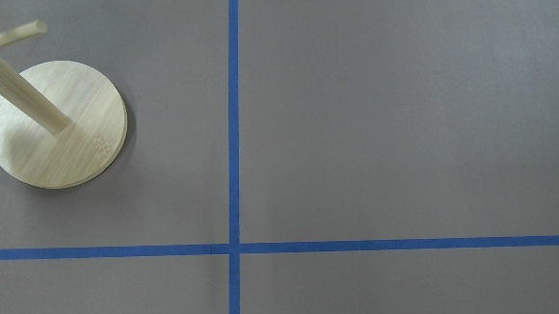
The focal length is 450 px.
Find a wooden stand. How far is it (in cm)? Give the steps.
Pixel: (63, 112)
Edge pixels: (63, 62), (63, 187)
Size in pixels = 187 - 62 = 125 px
Physical size: about 12.4 cm
Depth = focal length * physical size / size in pixels = 450 * 12.4 / 125 = 44.6 cm
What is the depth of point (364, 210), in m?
0.439
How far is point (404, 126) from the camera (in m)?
0.457
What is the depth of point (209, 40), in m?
0.459
